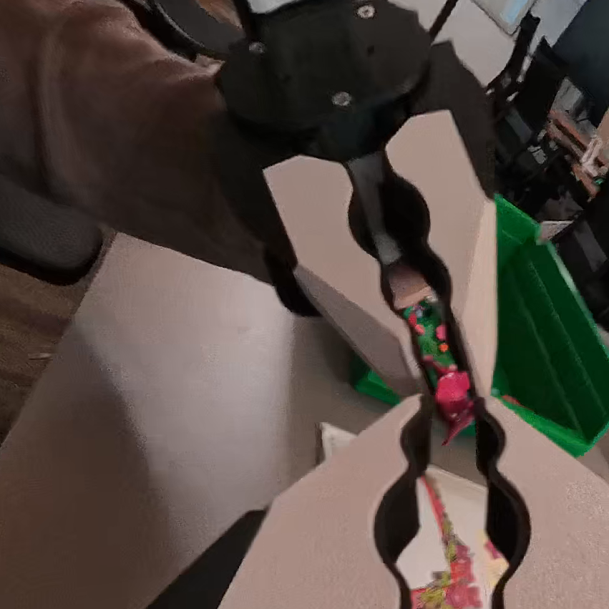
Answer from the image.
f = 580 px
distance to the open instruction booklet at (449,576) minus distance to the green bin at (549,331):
-23 centimetres
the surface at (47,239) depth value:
41 centimetres
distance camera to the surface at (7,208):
41 centimetres
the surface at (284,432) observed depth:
34 centimetres
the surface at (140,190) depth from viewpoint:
32 centimetres
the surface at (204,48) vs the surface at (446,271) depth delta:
35 centimetres
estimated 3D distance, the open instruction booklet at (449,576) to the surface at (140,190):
25 centimetres
